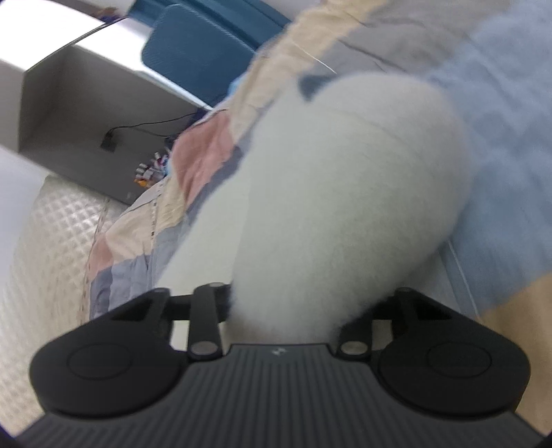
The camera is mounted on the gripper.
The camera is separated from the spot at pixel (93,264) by 26.1 inches.
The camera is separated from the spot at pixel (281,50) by 15.2 inches.
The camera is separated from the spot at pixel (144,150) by 50.1 inches.
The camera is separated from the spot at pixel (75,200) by 33.5 inches.
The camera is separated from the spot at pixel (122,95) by 40.1 inches.
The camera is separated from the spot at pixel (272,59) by 15.6 inches.
